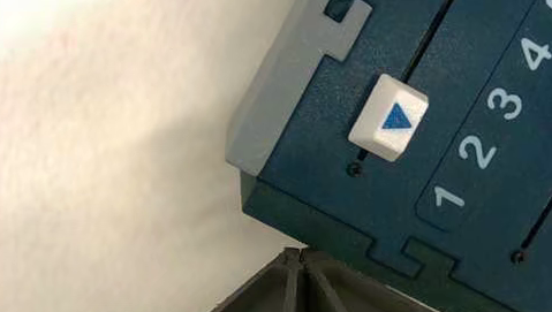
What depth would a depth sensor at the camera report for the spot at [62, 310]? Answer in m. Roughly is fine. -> approx. 0.23 m
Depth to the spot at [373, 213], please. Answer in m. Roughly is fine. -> approx. 0.14 m
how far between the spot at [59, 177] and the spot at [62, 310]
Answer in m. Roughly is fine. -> approx. 0.06 m
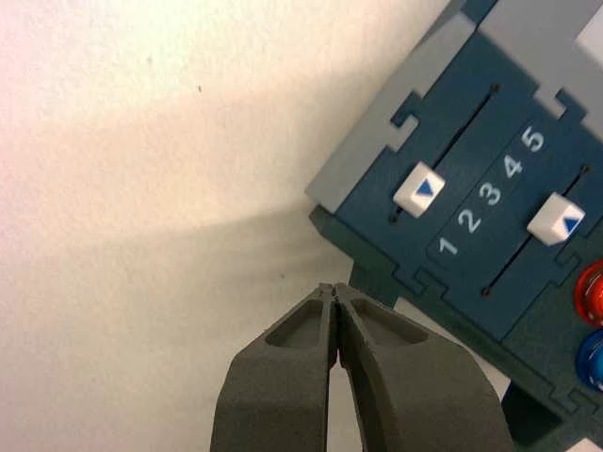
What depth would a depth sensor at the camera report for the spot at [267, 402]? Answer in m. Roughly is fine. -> approx. 0.07 m
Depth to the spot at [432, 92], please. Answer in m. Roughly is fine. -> approx. 0.17 m
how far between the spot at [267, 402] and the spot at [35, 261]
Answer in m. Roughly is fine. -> approx. 0.25 m
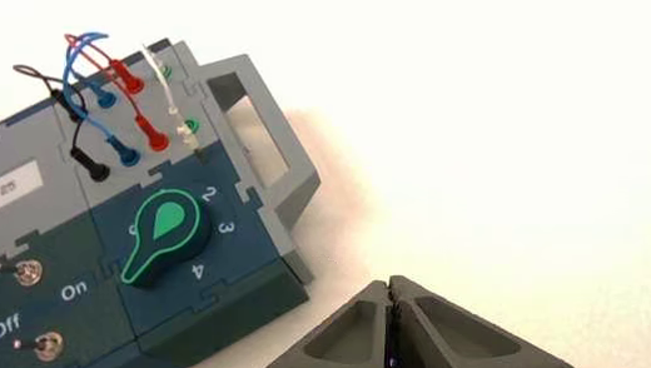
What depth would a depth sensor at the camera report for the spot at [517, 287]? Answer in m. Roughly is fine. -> approx. 0.38 m
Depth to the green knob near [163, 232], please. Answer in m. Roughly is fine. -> approx. 0.33 m
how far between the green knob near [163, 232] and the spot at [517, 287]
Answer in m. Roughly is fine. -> approx. 0.25 m
